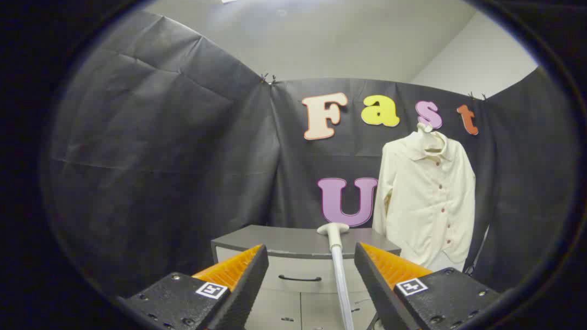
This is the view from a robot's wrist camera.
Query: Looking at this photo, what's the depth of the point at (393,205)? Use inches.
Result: Maybe 19.8 inches.
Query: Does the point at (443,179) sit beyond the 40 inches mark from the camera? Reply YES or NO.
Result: NO
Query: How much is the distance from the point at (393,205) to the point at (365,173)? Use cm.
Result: Somewhere around 39.1 centimeters.
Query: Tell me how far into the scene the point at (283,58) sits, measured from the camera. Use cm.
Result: Somewhere near 194.7 centimeters.
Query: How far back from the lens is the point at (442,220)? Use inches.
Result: Somewhere near 17.0 inches.
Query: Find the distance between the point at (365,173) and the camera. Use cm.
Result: It's about 87.6 centimeters away.
